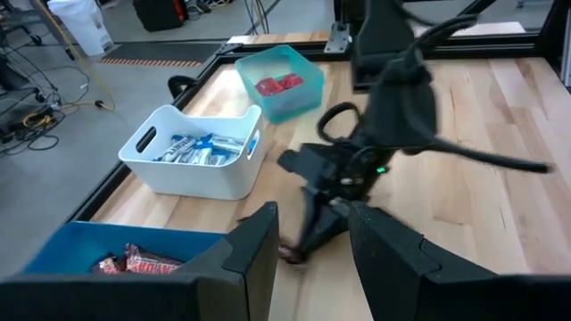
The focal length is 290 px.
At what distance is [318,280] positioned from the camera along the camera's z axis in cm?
32.7

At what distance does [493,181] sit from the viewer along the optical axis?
0.38 metres

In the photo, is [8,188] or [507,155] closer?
[507,155]

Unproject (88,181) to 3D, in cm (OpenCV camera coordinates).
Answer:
(-126.4, 11.6, 181.6)

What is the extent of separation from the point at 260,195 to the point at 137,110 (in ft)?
7.56

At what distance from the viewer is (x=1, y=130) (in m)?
2.37

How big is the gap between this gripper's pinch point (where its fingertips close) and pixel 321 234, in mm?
236

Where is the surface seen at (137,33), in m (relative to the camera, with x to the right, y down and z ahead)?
(-1.965, -1.698, 3.747)

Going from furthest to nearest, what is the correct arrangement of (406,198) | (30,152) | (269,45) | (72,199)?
(30,152), (72,199), (269,45), (406,198)

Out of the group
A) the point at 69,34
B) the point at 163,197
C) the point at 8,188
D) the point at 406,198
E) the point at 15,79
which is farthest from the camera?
the point at 69,34

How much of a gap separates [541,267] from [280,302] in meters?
0.28

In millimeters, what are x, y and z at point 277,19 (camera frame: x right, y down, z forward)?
(-116, -1658, 3312)

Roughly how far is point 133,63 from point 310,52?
2997 millimetres

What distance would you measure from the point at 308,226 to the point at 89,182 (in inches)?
76.41

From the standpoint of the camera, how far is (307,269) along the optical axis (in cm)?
33.8

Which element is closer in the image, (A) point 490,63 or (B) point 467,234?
(B) point 467,234

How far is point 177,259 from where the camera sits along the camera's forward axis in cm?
35.6

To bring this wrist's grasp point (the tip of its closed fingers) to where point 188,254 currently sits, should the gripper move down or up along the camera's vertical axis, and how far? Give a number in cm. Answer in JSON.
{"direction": "down", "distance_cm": 9.2}

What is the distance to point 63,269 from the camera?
35.5 centimetres

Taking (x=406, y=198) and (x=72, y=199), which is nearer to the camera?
(x=406, y=198)

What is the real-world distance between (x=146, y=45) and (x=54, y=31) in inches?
39.55

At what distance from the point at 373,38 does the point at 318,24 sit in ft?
9.83

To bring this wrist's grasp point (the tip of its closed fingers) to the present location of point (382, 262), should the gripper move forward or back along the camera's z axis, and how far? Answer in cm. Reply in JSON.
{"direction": "back", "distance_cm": 3.3}

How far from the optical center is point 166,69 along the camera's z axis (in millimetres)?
2829

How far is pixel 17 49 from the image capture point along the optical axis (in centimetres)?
365.4

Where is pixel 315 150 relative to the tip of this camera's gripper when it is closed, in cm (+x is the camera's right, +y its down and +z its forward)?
(1.9, -3.3, 19.5)

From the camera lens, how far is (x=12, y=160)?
2115 millimetres
